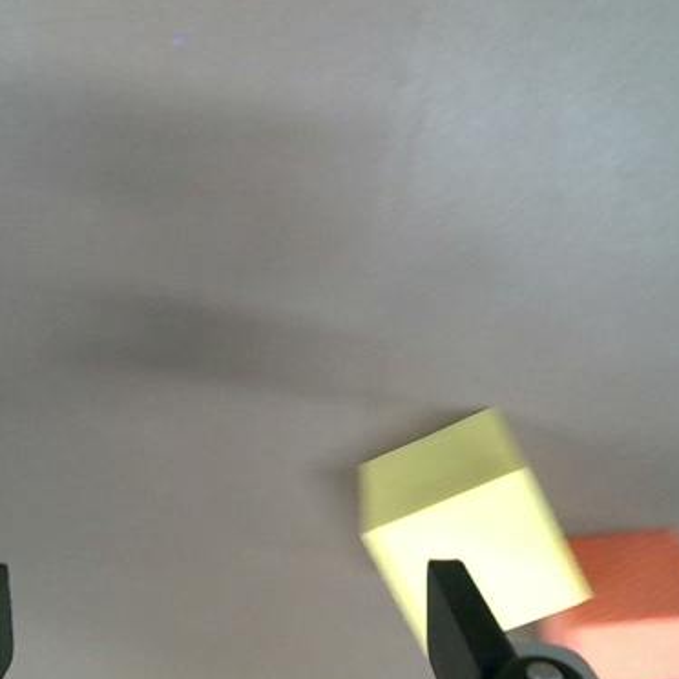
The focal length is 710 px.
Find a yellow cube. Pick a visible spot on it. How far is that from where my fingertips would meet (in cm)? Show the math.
Where the fingertips would meet: at (218, 573), depth ≈ 16.4 cm
Yellow cube: at (466, 522), depth ≈ 26.5 cm
Ahead = object depth - fingertip depth = 26.5 - 16.4 = 10.1 cm
Right of the fingertips ≈ 8.6 cm
Down from the fingertips ≈ 1.8 cm
Distance = √(ahead² + right² + down²) = √(10.1² + 8.6² + 1.8²) = 13.4 cm
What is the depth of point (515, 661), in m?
0.108
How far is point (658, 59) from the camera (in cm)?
26.7
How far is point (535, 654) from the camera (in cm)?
11.5
